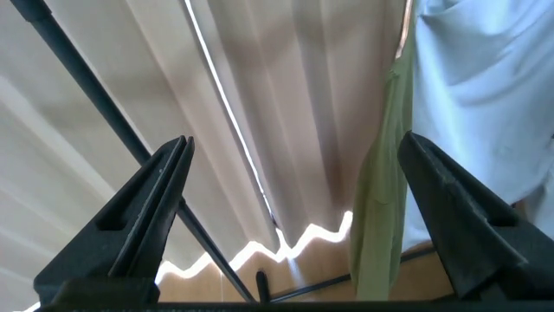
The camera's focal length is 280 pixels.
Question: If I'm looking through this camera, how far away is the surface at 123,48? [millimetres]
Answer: about 503 millimetres

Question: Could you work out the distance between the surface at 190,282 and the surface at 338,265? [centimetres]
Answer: about 61.3 centimetres

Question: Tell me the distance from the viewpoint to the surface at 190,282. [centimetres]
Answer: about 115.5 centimetres

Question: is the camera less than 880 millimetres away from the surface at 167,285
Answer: no

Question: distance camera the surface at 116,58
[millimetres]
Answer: about 512 millimetres

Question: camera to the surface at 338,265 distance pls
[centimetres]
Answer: about 106.5 centimetres

